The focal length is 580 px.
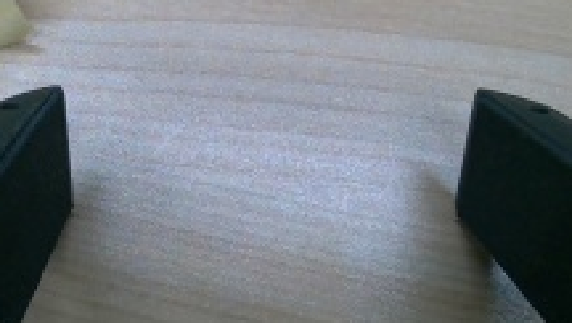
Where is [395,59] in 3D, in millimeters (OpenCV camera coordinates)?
(22, -21, 119)

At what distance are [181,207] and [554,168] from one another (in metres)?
0.059

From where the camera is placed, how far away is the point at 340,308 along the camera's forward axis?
0.099 m

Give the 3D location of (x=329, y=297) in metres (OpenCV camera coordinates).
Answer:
(0.007, 0.022, 0.099)

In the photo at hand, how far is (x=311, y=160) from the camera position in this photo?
10.8cm

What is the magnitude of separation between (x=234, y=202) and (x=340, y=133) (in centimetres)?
2.4

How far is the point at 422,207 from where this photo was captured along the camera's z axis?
0.107 m

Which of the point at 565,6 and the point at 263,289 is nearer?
the point at 263,289

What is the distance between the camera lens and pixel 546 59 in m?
0.122

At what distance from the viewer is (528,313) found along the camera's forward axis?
0.102 m

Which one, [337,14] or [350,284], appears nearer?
[350,284]

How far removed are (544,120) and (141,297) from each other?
0.067 metres

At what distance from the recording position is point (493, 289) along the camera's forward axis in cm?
10.3

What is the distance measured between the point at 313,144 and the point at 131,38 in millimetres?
43

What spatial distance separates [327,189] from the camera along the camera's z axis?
107 millimetres

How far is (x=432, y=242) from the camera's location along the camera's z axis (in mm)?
105

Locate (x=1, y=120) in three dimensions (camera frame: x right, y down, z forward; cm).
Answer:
(-3.6, -0.5, 7.0)

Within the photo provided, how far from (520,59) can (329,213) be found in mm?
53

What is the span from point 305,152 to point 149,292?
3.7cm

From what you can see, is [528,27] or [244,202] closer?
[244,202]

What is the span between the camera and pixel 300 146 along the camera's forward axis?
10.9 centimetres
